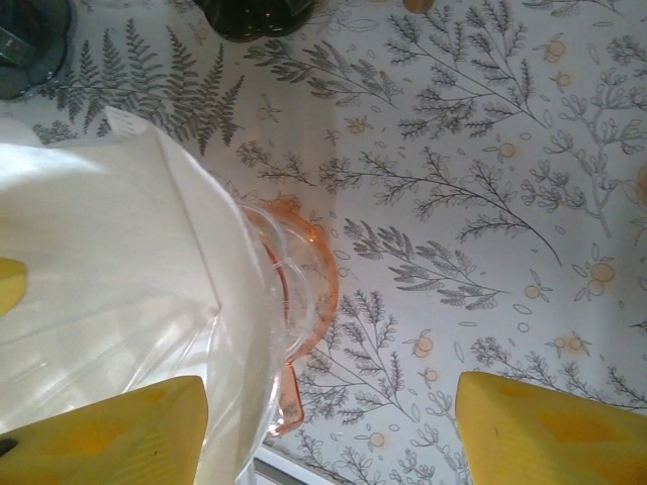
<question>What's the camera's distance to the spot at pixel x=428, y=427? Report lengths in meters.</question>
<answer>The depth is 0.250 meters.</answer>
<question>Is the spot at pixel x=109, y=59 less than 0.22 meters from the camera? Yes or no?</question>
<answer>No.</answer>
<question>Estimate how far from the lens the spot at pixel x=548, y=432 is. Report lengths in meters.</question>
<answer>About 0.064 meters from the camera.</answer>
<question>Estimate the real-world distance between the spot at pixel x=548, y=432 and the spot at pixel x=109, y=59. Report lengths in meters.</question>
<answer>Around 0.335 meters, point to point.</answer>
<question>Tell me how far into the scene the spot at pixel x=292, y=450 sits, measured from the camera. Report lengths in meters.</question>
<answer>That's 0.261 meters.</answer>
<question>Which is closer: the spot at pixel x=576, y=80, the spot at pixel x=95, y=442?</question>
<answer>The spot at pixel x=95, y=442, by the look of it.</answer>
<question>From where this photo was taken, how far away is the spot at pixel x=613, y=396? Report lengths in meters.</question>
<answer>That's 0.236 meters.</answer>
